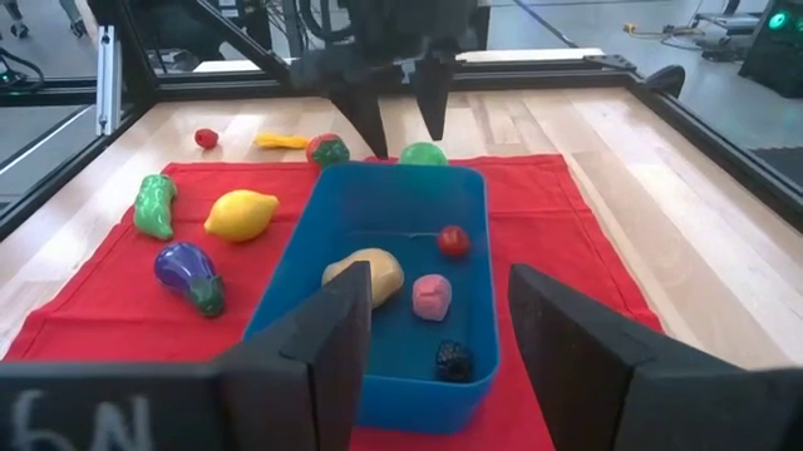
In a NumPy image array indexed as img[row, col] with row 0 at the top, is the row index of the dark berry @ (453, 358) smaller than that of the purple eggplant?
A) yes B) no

B

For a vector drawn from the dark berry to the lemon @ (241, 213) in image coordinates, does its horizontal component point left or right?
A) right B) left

B

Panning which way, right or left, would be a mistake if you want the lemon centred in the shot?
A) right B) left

A

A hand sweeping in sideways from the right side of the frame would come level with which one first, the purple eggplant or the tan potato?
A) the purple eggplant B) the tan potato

B

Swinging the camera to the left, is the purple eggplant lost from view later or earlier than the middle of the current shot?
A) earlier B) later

B

